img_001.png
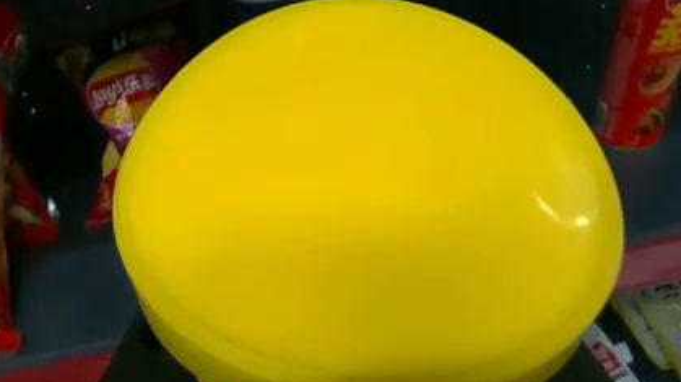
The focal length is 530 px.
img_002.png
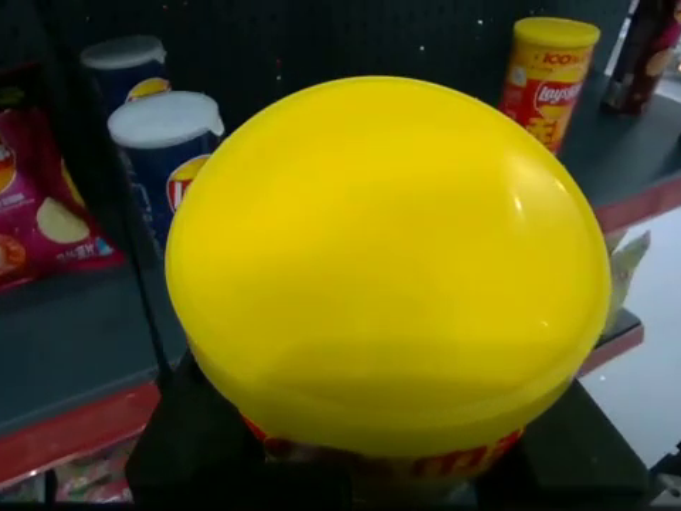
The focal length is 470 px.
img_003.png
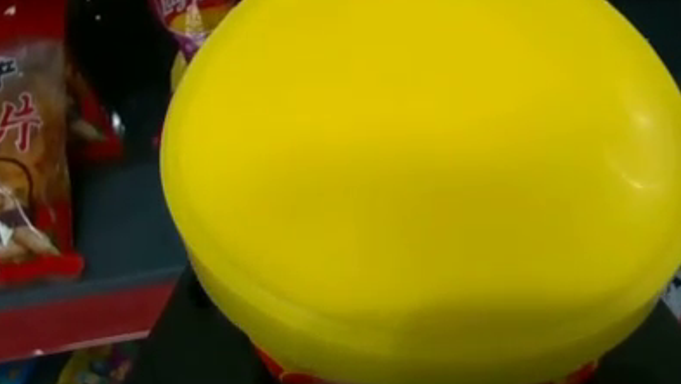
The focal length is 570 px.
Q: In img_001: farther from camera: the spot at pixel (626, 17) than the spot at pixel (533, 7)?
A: no
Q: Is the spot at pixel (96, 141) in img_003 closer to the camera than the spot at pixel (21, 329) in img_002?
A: no
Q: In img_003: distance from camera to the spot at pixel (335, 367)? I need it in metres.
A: 0.064
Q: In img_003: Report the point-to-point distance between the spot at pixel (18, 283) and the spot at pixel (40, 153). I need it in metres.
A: 0.100
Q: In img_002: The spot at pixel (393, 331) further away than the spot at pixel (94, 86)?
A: no
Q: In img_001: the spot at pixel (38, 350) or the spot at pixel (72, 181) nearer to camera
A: spot at pixel (38, 350)
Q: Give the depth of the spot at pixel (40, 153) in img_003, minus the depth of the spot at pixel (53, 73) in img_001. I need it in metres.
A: -0.091
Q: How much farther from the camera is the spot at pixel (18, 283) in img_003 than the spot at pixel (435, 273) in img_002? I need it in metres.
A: 0.358
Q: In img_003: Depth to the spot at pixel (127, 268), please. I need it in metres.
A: 0.425
